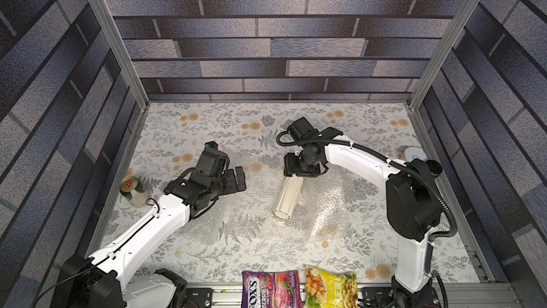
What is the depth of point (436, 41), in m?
1.048
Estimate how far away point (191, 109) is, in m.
1.215
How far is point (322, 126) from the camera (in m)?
1.150
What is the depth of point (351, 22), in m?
1.000
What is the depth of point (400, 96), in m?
1.265
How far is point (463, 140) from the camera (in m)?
0.966
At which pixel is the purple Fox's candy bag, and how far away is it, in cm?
(269, 299), 73.7 cm
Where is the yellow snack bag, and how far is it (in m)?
(327, 294), 0.732 m
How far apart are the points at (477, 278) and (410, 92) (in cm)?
73.3
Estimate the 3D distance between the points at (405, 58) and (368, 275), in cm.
80.3
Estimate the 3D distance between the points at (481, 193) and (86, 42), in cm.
132.0
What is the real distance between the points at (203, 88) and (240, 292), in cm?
79.2
